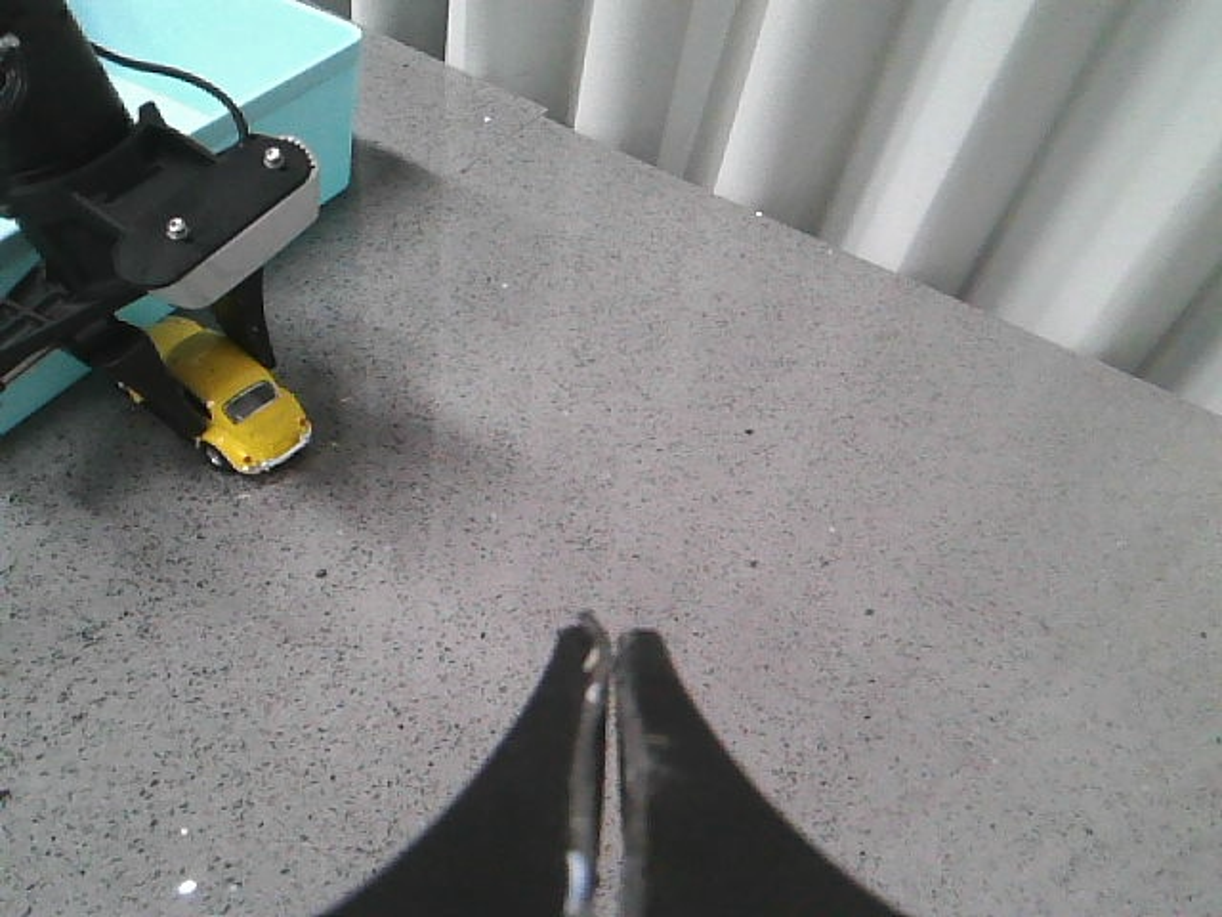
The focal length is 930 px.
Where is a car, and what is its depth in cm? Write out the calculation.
Location: (256, 430)
Opposite edges: (197, 323), (270, 468)
Span in pixels = √((270 − 197)² + (468 − 323)²) = 162 px
Physical span ≈ 7.9 cm
Distance = focal length × physical span / span in pixels = 930 × 7.9 / 162 = 45.4 cm
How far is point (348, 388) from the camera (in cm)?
49.3
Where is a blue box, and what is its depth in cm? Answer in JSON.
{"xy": [312, 100], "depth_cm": 52.0}
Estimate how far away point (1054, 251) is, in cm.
62.1
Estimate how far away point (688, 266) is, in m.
0.61
